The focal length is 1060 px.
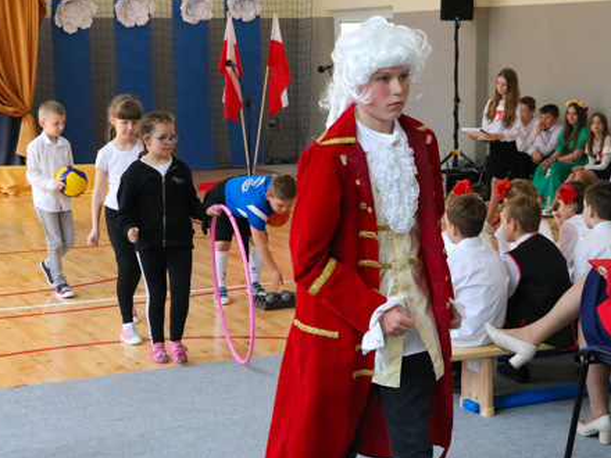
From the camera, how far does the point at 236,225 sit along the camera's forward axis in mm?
6277

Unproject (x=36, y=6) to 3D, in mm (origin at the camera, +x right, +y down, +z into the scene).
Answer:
(-3368, -2792, 13625)

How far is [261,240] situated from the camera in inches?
248

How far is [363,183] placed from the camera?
2.79 metres

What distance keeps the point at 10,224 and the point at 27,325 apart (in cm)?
445

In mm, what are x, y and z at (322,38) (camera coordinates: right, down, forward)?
(258, -2760, 15482)

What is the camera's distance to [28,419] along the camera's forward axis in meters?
4.69

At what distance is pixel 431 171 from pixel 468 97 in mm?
9868

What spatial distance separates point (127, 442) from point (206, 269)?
3859mm

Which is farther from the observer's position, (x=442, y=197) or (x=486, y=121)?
(x=486, y=121)

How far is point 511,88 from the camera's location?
11159 mm

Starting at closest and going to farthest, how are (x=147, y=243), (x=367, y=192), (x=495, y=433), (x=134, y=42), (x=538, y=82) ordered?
(x=367, y=192)
(x=495, y=433)
(x=147, y=243)
(x=538, y=82)
(x=134, y=42)

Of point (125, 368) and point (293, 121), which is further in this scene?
point (293, 121)

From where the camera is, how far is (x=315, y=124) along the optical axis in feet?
52.0

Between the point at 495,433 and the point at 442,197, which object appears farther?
the point at 495,433

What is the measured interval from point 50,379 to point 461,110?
8.33 metres

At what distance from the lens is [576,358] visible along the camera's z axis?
14.3 feet

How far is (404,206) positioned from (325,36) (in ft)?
42.2

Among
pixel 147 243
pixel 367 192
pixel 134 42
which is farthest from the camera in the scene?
pixel 134 42

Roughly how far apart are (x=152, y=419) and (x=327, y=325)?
204cm

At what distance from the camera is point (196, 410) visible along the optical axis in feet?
15.6

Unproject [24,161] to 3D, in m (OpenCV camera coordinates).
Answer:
(-3.56, -0.85, 13.66)

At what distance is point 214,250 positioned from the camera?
6476 millimetres
